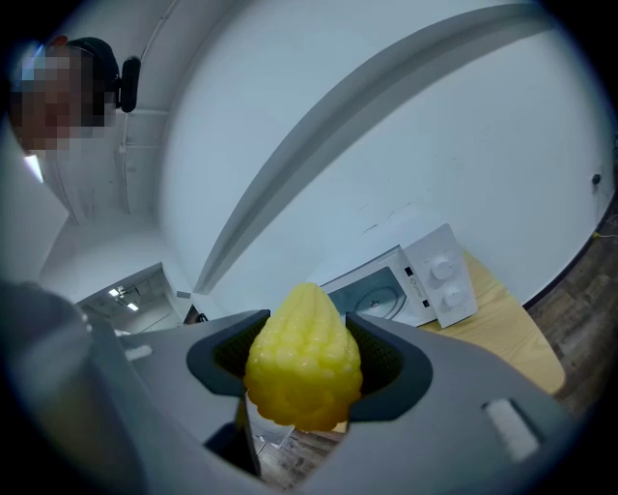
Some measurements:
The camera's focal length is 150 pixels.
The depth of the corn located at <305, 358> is 6.4 cm.
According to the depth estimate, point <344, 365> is 6.5 cm from the camera.
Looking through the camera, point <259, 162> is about 58.6 cm away.
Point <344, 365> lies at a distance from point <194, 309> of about 353.5 cm.
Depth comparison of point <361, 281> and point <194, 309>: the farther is point <194, 309>.
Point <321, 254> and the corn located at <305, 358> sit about 73.1 cm from each other.
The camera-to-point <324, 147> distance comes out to 59.7 cm.
